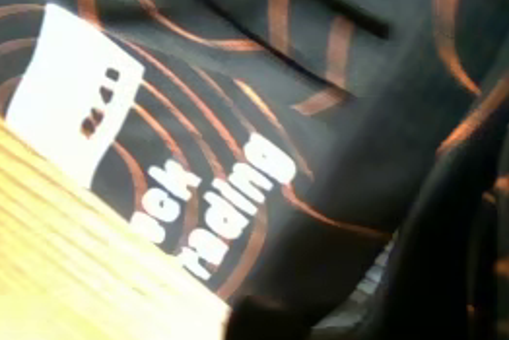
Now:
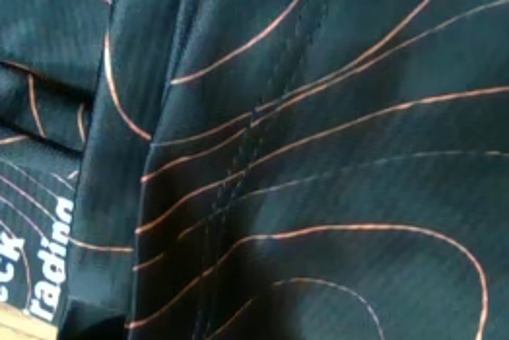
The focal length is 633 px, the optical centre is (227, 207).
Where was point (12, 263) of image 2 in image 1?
[178, 201]
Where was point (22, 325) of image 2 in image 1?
[164, 274]
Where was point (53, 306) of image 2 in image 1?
[214, 264]
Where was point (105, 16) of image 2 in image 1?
out of view
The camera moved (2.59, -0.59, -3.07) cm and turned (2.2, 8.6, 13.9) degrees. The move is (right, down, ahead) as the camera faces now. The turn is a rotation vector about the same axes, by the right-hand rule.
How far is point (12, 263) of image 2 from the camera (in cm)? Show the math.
Match in image 1: (178, 201)
Lens distortion: small
Corrected for the turn = (178, 201) rotated by (-2.2, -8.6, -13.9) degrees = (84, 249)
Disparity in x = 84 − 12 = 72 px
Pixels from centre = 84 − 227 = -143 px
Depth = (focal length × move right − pixels from centre × move ahead) / disparity = (633 × 2.59 − (-143) × (-3.07)) / 72 = (1639.47 − 439.01) / 72 = 1200.46 / 72 = 16.7 cm
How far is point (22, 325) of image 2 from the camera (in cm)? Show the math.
Match in image 1: (164, 274)
Lens distortion: small
Corrected for the turn = (164, 274) rotated by (-2.2, -8.6, -13.9) degrees = (88, 326)
Disparity in x = 88 − 22 = 66 px
Pixels from centre = 88 − 227 = -139 px
Depth = (focal length × move right − pixels from centre × move ahead) / disparity = (633 × 2.59 − (-139) × (-3.07)) / 66 = (1639.47 − 426.73) / 66 = 1212.74 / 66 = 18.4 cm
